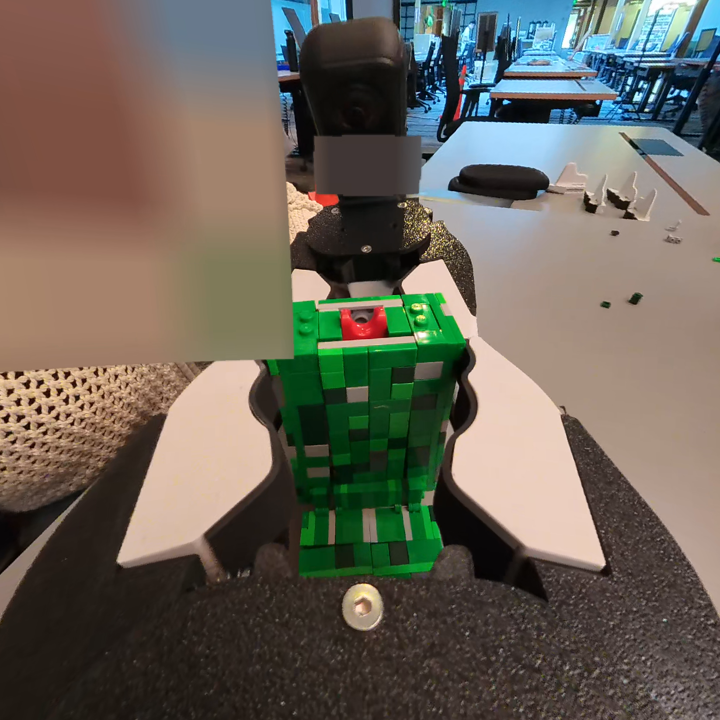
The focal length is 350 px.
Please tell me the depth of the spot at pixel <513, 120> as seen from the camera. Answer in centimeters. 257.7 centimeters
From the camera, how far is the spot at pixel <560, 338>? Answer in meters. 0.347 meters
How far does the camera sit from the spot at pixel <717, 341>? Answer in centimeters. 33.4 centimeters
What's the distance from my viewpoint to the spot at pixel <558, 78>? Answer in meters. 3.031 meters
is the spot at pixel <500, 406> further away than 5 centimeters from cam yes
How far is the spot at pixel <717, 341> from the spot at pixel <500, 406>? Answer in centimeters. 39.4 centimeters
